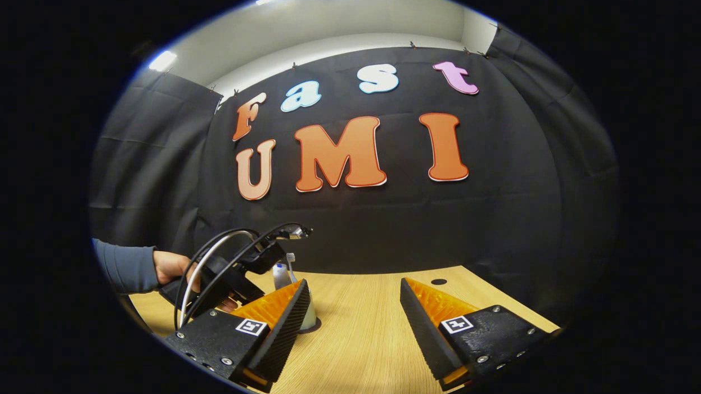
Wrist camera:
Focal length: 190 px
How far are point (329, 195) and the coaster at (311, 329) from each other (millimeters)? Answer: 496
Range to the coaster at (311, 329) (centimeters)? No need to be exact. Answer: 26
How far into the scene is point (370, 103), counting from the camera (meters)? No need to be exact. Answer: 0.62
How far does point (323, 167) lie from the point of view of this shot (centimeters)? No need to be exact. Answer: 65
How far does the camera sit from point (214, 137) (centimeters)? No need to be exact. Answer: 86
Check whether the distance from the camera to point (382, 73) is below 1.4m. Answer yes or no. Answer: yes
